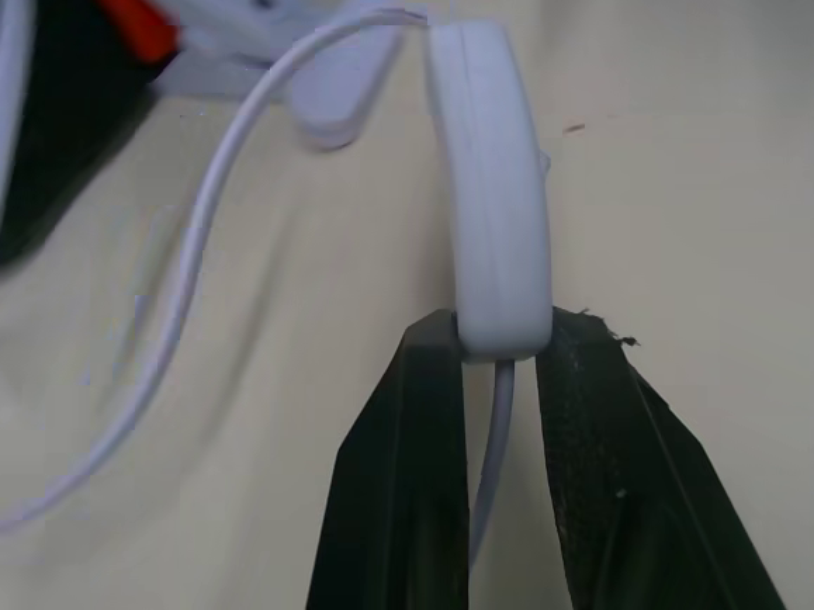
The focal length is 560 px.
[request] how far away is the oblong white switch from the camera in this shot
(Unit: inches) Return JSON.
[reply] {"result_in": 3.2}
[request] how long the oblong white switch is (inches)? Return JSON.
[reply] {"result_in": 2.1}
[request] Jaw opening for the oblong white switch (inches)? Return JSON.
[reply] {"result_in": 0.5}
